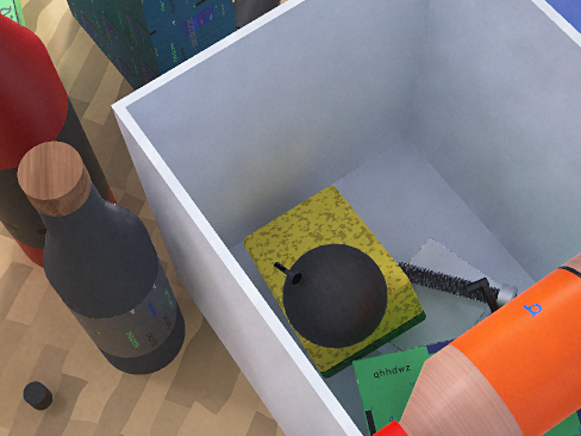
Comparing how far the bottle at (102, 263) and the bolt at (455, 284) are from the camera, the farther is the bolt.
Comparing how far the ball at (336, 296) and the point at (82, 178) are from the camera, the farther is the ball at (336, 296).
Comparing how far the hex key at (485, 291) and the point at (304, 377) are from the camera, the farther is the hex key at (485, 291).
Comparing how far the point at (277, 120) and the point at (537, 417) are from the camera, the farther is the point at (277, 120).
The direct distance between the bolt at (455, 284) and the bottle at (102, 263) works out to 22.7 cm.
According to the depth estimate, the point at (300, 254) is 56.3 cm from the camera.
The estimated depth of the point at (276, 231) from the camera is 58.6 cm.
